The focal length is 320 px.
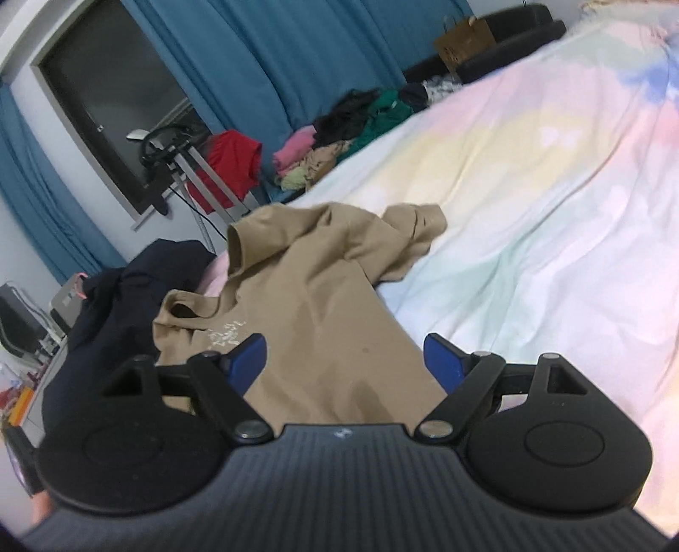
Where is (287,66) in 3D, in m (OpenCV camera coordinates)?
(-0.288, -1.016, 1.363)

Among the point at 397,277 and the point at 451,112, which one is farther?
the point at 451,112

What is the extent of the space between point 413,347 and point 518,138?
355 millimetres

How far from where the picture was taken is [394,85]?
154.1 cm

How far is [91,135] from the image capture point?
1376 millimetres

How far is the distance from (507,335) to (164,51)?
1796 millimetres

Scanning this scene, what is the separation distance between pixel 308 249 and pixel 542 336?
0.273 metres

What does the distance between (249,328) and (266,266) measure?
8.6 cm

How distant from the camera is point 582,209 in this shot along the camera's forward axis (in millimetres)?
247

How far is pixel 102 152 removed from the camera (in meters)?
1.454

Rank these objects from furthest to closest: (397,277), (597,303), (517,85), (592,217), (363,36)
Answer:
(363,36), (517,85), (397,277), (592,217), (597,303)

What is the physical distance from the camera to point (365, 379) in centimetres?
25.7

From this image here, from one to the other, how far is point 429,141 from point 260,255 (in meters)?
0.346

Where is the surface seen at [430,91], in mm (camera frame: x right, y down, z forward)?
(406, -811, 1281)

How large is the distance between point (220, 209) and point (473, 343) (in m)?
1.102

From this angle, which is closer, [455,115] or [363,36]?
[455,115]

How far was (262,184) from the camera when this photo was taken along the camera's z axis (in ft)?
4.929

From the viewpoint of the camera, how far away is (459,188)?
39.7 cm

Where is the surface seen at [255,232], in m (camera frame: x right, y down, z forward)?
(-0.113, -0.041, 0.389)

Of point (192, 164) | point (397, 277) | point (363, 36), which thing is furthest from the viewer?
point (363, 36)

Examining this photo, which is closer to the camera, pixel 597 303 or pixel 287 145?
pixel 597 303

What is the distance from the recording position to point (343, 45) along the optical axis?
137.7 centimetres

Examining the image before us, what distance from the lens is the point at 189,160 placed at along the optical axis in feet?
3.543
